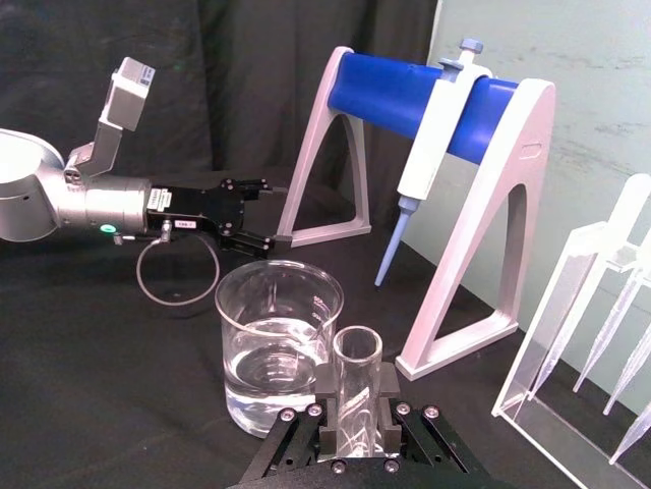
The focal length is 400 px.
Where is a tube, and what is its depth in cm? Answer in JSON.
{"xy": [358, 343], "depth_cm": 14.3}
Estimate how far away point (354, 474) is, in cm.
9.5
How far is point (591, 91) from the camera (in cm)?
62.9
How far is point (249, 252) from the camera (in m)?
0.421
